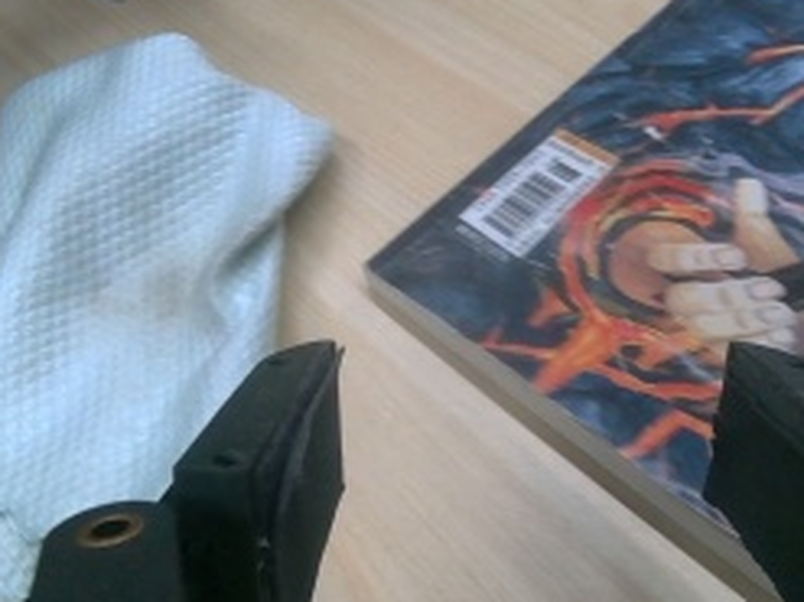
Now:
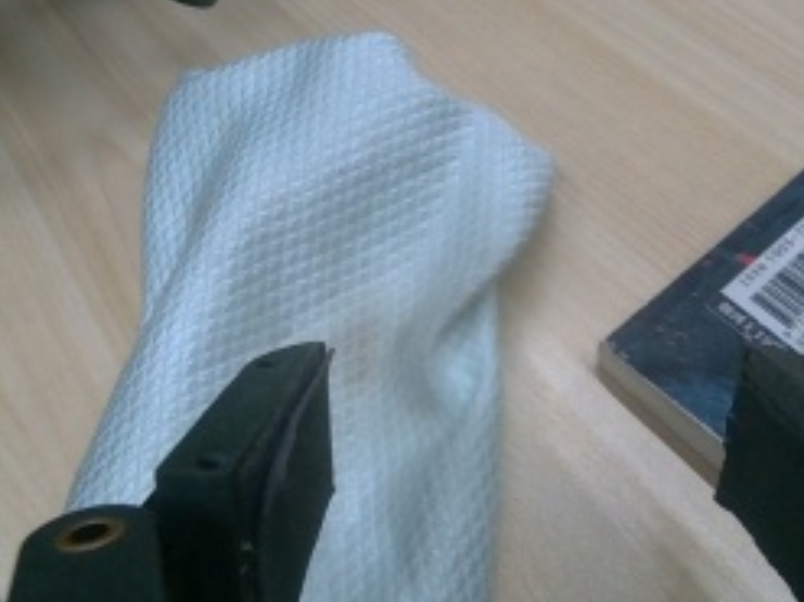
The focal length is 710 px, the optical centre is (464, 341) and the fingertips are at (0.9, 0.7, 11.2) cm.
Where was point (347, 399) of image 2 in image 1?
[159, 330]
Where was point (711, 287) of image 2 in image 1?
[452, 214]
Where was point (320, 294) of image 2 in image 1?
[134, 248]
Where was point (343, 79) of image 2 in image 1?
[141, 73]
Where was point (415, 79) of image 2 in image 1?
[203, 69]
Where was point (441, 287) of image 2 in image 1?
[230, 233]
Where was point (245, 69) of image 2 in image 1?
[64, 73]
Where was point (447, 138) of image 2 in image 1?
[234, 115]
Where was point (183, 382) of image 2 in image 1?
[10, 322]
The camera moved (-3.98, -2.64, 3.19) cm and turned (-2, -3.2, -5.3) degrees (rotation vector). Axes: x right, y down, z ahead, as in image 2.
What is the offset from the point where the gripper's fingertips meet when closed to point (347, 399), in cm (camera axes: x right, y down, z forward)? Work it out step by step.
Match in image 1: (159, 330)
Lens distortion: small
Without the rotation = (159, 330) rotated by (2, 3.2, 5.3) degrees = (208, 280)
Shift in x = 208 - 347 = -139 px
Pixels from centre = 208 - 464 = -256 px
Depth = (focal length · move right - pixels from centre · move ahead) / shift = (710 · (-3.98) - (-256) · 3.19) / (-139) = (-2825.8 - (-816.64)) / (-139) = -2009.16 / (-139) = 14.5 cm
Right of the camera = (x - centre x) · depth / focal length = (347 - 464) · 14.5 / 710 = -2.4 cm
Down from the camera = (y - centre y) · depth / focal length = (399 - 341) · 14.5 / 710 = 1.2 cm
Offset = (right, down, depth) - fingertips = (-2.4, 1.2, 14.5) - (0.9, 0.7, 11.2) = (-3.3, 0.5, 3.3) cm
Would closing now pinch that exact spot? no
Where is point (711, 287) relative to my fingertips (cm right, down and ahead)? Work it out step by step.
Match in image 1: (452, 214)
Lens distortion: small
Without the rotation = (452, 214) rotated by (2, 3.2, 5.3) degrees = (505, 189)
Shift in x = 505 - 711 = -206 px
Pixels from centre = 505 - 464 = 41 px
Depth = (focal length · move right - pixels from centre · move ahead) / shift = (710 · (-3.98) - 41 · 3.19) / (-206) = (-2825.8 - 130.79) / (-206) = -2956.59 / (-206) = 14.4 cm
Right of the camera = (x - centre x) · depth / focal length = (711 - 464) · 14.4 / 710 = 5.0 cm
Down from the camera = (y - centre y) · depth / focal length = (287 - 341) · 14.4 / 710 = -1.1 cm
Offset = (right, down, depth) - fingertips = (5.0, -1.1, 14.4) - (0.9, 0.7, 11.2) = (4.1, -1.8, 3.2) cm
Would closing now pinch that exact spot? no
